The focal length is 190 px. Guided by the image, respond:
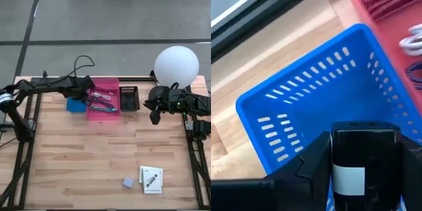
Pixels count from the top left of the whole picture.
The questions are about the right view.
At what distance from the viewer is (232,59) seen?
238 millimetres

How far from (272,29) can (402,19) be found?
0.141m

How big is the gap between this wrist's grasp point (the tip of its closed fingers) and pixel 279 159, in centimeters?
8.5

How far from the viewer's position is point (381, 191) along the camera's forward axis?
0.078 meters

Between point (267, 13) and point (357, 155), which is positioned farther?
point (267, 13)

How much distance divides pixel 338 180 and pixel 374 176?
0.016 metres

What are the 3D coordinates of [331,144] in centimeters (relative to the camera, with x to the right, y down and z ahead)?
(0.7, 1.8, 8.7)

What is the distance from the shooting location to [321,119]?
19.9 cm

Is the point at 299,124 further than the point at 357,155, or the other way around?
the point at 299,124

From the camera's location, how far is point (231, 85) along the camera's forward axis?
23.7 centimetres

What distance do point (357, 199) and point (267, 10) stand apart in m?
0.217

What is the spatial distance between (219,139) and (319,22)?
0.585ft

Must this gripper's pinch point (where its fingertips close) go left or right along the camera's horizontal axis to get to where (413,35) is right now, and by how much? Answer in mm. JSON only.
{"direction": "right", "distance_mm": 65}

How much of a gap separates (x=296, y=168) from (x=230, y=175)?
200 mm

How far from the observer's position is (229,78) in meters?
0.239

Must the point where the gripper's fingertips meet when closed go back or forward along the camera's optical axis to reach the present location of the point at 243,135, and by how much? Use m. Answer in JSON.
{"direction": "forward", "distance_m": 0.124}

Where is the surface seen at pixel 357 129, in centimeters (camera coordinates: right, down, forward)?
(1.7, 1.0, 7.8)

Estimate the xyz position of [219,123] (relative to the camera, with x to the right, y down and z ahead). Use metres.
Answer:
(-0.113, 0.021, 0.242)

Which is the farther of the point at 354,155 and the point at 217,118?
the point at 217,118

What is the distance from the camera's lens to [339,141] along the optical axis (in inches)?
3.06

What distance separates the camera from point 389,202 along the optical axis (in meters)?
0.078

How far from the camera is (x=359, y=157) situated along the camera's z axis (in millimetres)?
78

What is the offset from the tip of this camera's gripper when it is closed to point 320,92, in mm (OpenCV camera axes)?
(-22, -33, 94)

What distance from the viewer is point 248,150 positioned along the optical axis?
8.95 inches

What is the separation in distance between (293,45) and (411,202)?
187 mm
